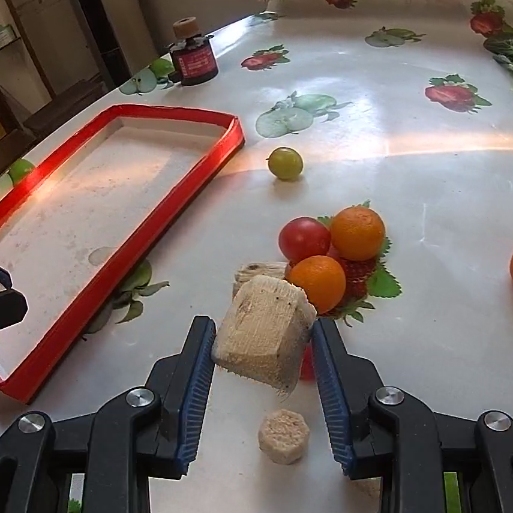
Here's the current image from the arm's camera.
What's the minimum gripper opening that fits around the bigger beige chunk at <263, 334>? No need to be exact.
Around 3 centimeters across.
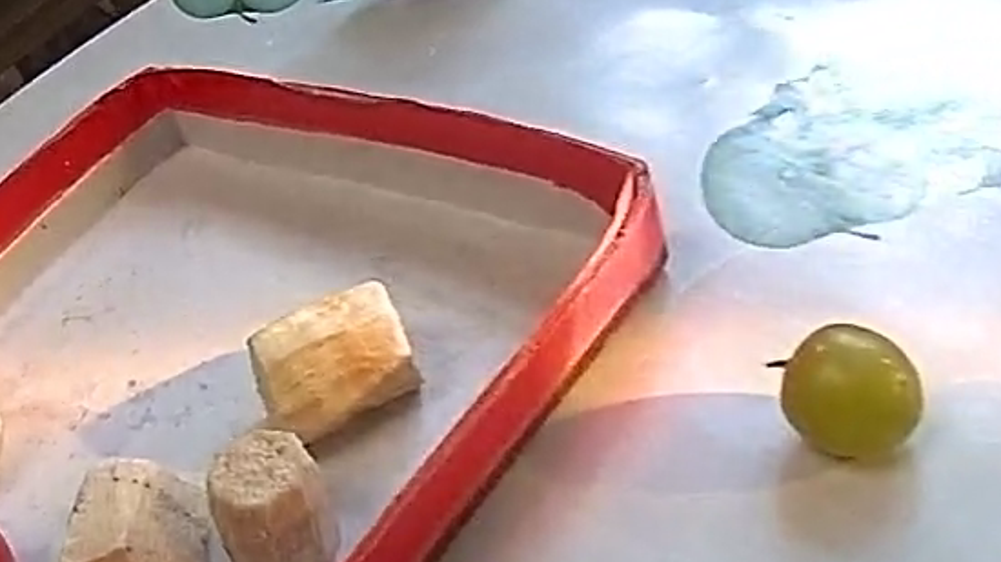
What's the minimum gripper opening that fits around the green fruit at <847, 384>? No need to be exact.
Around 3 centimeters across.
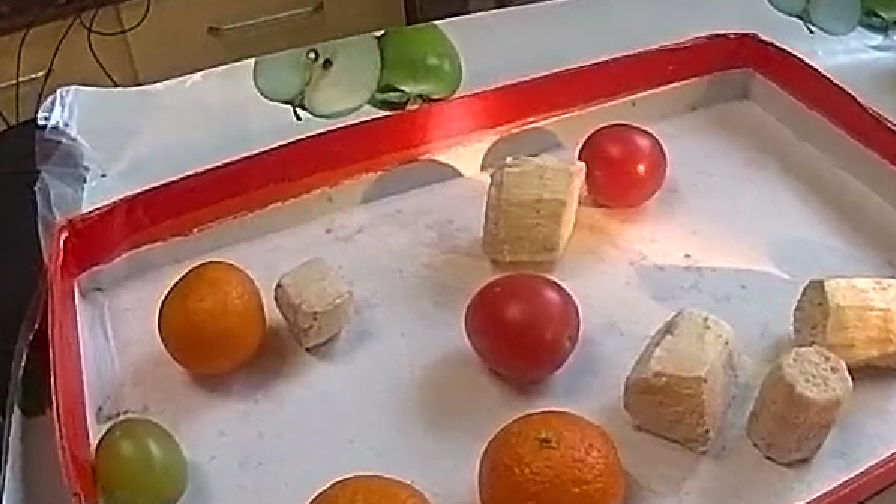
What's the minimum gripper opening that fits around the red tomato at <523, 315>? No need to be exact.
Around 3 centimeters across.
